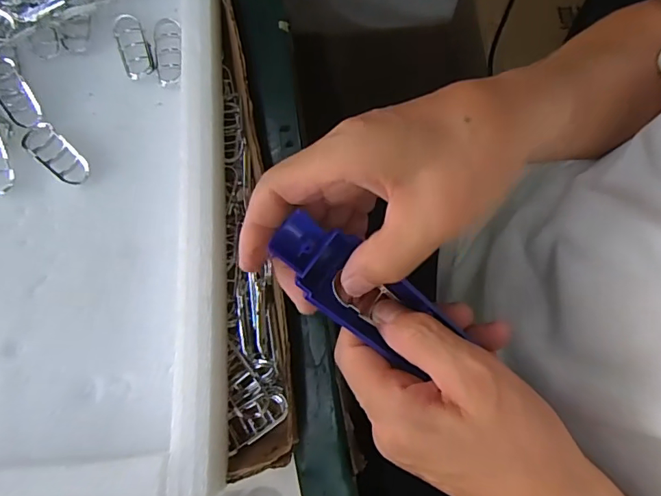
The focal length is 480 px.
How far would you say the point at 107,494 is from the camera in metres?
0.221

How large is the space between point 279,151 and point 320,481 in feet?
0.748

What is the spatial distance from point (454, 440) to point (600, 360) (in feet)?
0.353

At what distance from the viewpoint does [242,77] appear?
1.062 feet

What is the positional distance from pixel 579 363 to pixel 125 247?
0.275 meters

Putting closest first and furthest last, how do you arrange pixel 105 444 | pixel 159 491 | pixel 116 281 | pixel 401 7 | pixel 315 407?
1. pixel 159 491
2. pixel 105 444
3. pixel 116 281
4. pixel 315 407
5. pixel 401 7

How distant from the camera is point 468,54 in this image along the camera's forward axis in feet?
2.550

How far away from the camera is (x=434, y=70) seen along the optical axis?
31.47 inches

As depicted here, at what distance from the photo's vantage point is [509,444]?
208 mm

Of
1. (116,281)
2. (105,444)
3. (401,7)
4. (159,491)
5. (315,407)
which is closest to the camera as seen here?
(159,491)

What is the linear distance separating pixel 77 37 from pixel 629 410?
40.4 cm

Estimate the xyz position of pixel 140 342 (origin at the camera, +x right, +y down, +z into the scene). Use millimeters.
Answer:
(-109, 55, 275)

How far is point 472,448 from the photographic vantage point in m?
0.210

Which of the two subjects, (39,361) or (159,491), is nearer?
(159,491)

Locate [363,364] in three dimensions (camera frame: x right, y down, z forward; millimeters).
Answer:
(17, 59, 242)

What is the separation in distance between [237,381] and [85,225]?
13.3cm

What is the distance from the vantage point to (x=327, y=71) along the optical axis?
0.804 metres

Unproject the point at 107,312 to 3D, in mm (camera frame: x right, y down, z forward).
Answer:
(-130, 37, 279)

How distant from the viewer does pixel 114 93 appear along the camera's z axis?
318 millimetres

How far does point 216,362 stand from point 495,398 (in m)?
0.137

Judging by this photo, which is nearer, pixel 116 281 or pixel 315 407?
pixel 116 281

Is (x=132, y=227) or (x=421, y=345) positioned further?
(x=132, y=227)

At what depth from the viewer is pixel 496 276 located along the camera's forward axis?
388mm
